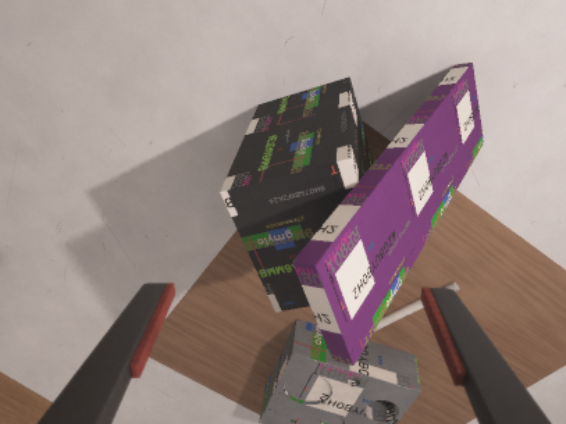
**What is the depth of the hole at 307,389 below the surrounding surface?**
Roughly 0.004 meters.

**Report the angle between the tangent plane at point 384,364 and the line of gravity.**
Roughly 0 deg.

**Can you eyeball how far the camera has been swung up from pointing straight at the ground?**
Roughly 33 deg.

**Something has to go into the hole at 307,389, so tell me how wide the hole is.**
Roughly 0.052 meters.

